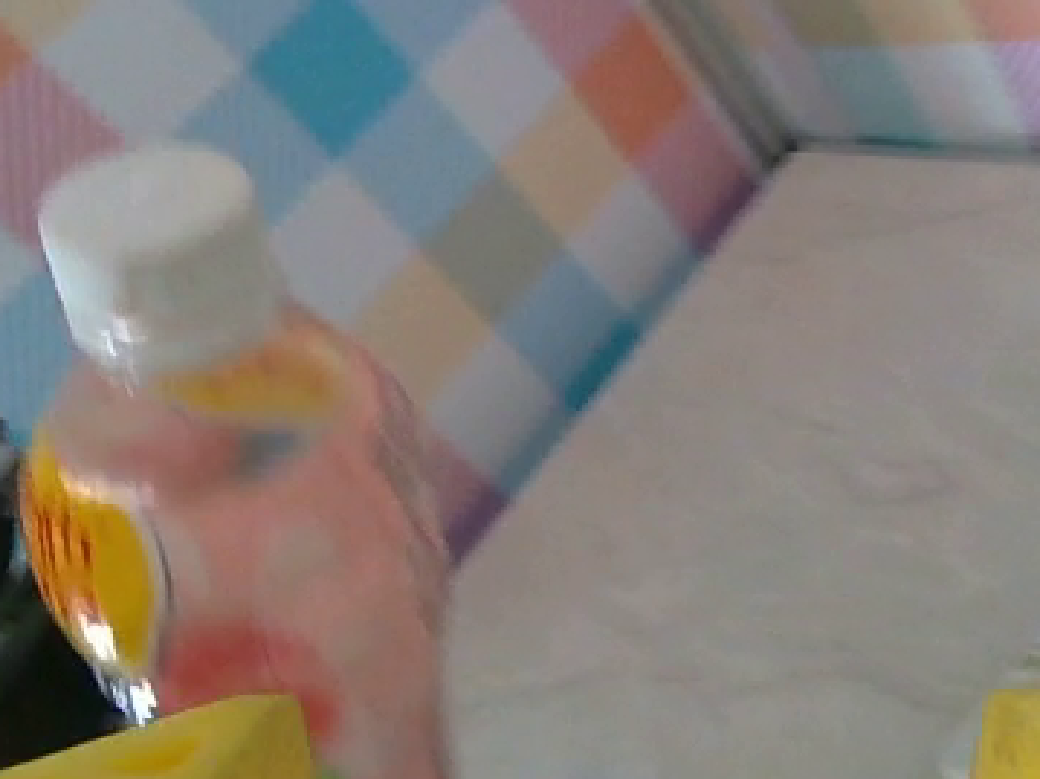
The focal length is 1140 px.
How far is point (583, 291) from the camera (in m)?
0.92
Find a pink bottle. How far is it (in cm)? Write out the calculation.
Location: (233, 528)
Edge pixels: (95, 662), (419, 433)
Size in pixels = sqrt((419 - 95)**2 + (662 - 433)**2) = 397 px
Real size ~ 6.4 cm
Distance from the camera = focal length * real size / size in pixels = 1140 * 6.4 / 397 = 18.4 cm
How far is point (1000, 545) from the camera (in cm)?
56.5
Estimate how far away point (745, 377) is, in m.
0.77
